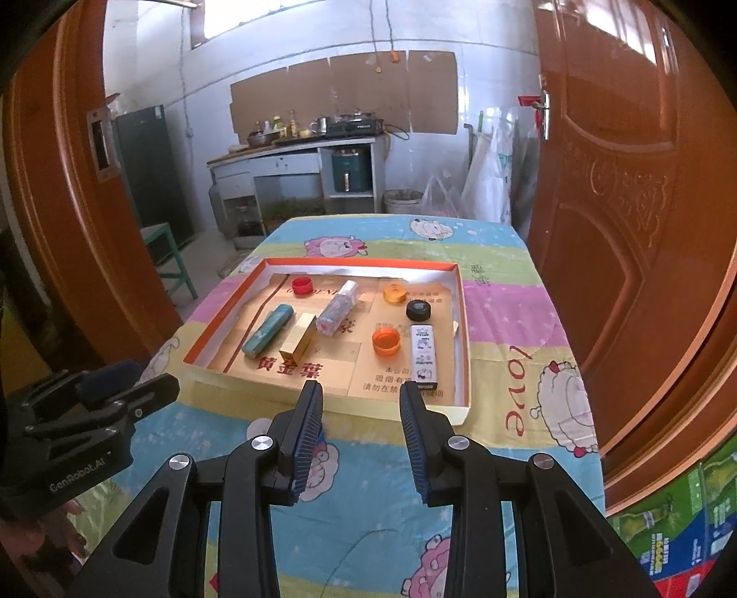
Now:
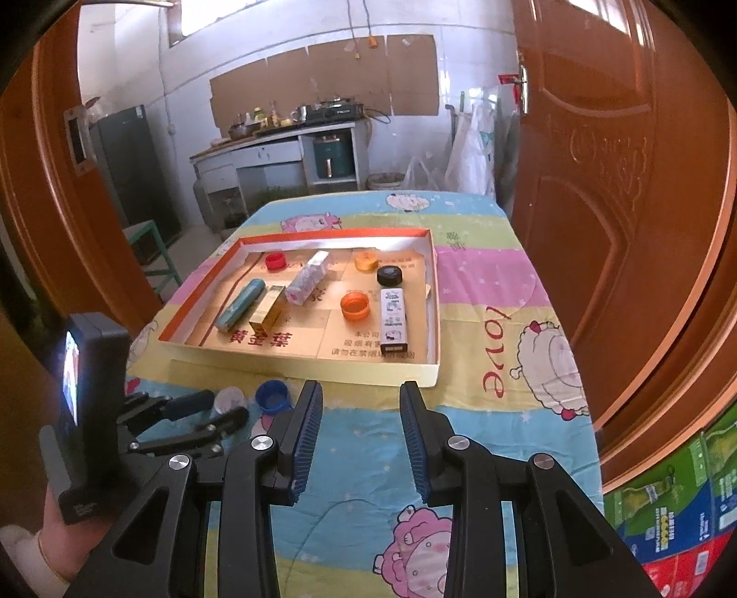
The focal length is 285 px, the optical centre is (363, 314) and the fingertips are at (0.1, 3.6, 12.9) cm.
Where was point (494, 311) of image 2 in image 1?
[516, 350]
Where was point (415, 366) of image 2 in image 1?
[446, 407]
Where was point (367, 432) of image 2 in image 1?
[398, 466]
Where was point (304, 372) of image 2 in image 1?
[336, 405]
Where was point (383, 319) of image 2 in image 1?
[414, 357]
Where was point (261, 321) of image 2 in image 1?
[292, 351]
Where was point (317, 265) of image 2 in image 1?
[347, 296]
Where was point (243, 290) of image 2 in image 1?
[271, 315]
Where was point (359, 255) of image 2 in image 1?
[387, 286]
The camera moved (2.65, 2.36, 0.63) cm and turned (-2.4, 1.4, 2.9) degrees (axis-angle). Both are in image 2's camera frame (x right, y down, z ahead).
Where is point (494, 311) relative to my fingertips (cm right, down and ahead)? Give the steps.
In image 1: (516, 350)
Lens distortion: too large to triangulate
Depth by eye ≈ 28.9 cm
Right of the camera ≈ 14.3 cm
Down from the camera ≈ -0.4 cm
Offset = (right, down, depth) - fingertips = (14.3, -0.4, 28.9) - (0.1, 3.6, 12.9) = (14.2, -4.0, 16.0) cm
Between the fingers? no
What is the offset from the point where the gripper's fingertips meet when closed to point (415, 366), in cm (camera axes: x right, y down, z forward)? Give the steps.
In image 1: (446, 407)
Lens distortion: too large to triangulate
Depth by eye ≈ 21.0 cm
Right of the camera = (x - centre x) · depth / focal length = (415 - 363) · 21.0 / 285 = 3.8 cm
Down from the camera = (y - centre y) · depth / focal length = (366 - 314) · 21.0 / 285 = 3.8 cm
Offset = (right, down, depth) - fingertips = (3.8, 3.8, 21.0) - (0.1, 3.6, 12.9) = (3.7, 0.2, 8.1) cm
Between the fingers? no
